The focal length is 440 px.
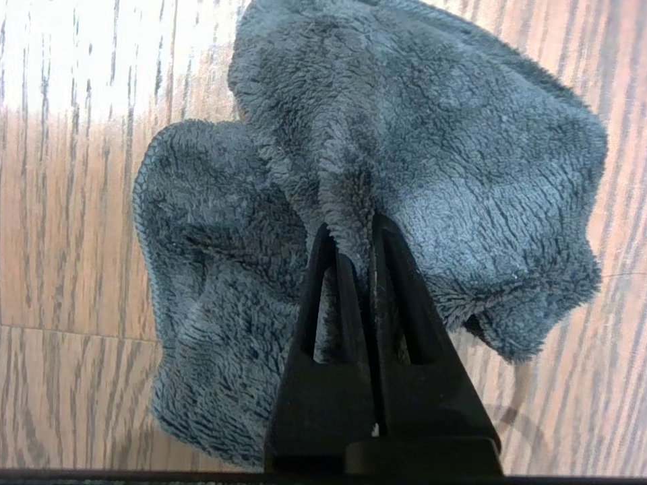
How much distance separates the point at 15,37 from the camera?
5.92 inches

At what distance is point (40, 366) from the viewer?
0.169 metres

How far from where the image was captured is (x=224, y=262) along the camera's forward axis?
0.482 ft

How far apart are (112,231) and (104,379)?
0.196 feet

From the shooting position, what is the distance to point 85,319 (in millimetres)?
166

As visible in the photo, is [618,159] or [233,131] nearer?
[233,131]

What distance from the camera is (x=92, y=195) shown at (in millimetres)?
159

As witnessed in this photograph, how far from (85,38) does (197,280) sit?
9.4cm

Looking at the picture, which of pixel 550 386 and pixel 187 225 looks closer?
pixel 187 225

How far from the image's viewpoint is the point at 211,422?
0.484 feet

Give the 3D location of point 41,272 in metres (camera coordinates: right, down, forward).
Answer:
(-0.108, 0.011, 0.163)

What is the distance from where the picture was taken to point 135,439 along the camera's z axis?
0.175 meters

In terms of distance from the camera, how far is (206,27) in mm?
153

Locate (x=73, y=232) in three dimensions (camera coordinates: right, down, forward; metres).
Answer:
(-0.094, -0.004, 0.161)

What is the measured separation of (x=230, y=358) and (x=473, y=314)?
0.272 ft

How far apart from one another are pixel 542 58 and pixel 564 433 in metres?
0.153

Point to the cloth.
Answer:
(428, 149)
